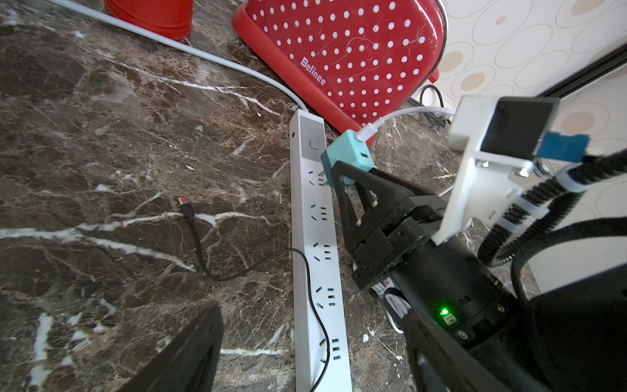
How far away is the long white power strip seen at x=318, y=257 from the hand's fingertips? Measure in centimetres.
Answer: 13.6
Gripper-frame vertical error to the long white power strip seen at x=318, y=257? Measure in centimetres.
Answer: down by 7.0
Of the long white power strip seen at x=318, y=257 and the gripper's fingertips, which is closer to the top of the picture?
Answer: the long white power strip seen at x=318, y=257
